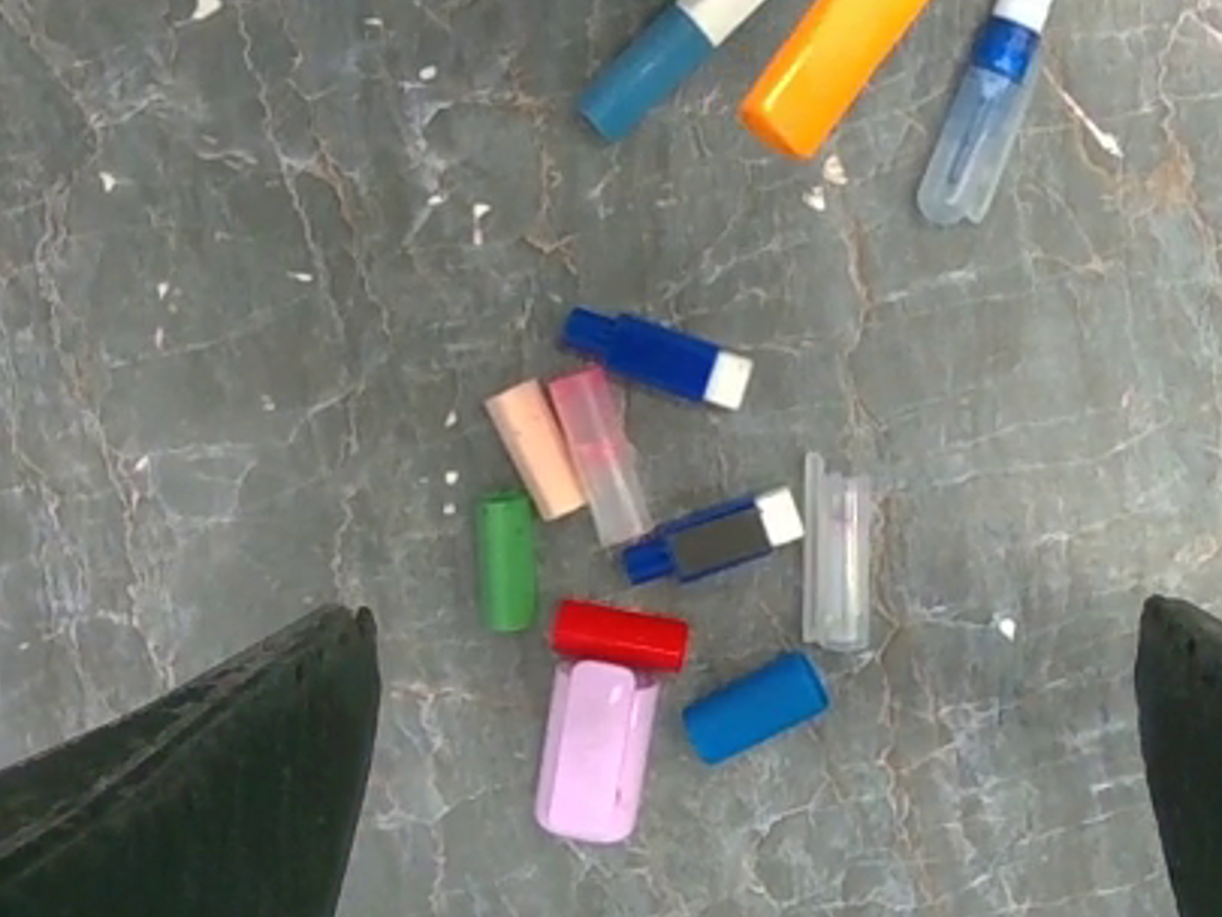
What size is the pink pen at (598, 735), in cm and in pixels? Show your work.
Actual size ≈ 4.0 cm
Edges: (581, 838), (610, 666)
Apparent size = √((610 − 581)² + (838 − 666)²) = 174 px
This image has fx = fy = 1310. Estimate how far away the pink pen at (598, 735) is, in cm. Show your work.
Distance from the camera = focal length × actual size ÷ apparent size = 1310 × 4.0 ÷ 174 = 30.1 cm
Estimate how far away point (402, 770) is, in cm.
31.1
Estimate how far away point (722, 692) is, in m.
0.296
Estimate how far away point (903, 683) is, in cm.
30.5
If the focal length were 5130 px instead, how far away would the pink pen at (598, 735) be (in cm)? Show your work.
Distance from the camera = focal length × actual size ÷ apparent size = 5130 × 4.0 ÷ 174 = 117.9 cm
